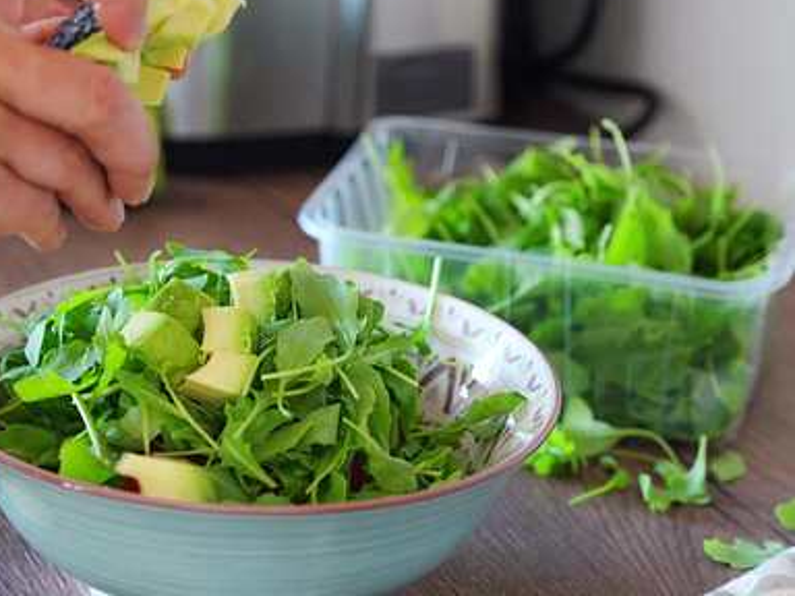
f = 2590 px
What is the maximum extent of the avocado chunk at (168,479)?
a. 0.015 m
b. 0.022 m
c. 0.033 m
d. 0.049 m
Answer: c. 0.033 m
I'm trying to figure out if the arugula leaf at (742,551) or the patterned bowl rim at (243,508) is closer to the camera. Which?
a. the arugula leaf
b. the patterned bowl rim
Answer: b. the patterned bowl rim
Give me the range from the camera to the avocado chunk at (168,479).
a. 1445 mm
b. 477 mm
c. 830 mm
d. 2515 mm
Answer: c. 830 mm
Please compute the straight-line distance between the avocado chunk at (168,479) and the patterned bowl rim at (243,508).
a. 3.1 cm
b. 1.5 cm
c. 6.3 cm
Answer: a. 3.1 cm
